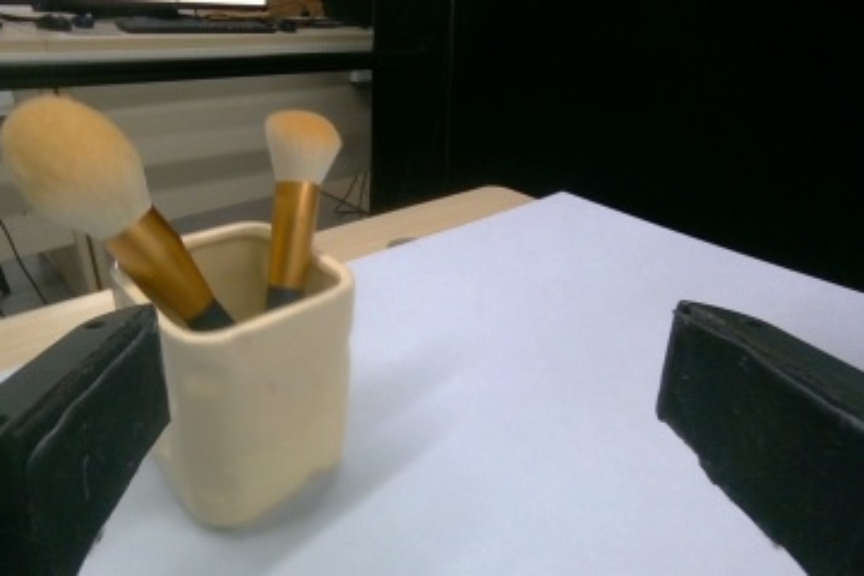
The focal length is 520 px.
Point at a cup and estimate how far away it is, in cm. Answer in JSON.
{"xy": [258, 373], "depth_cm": 19.1}
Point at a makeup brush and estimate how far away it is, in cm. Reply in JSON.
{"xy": [70, 154], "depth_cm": 17.6}
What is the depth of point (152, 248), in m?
0.202
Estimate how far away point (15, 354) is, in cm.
35.5
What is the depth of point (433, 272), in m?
0.455
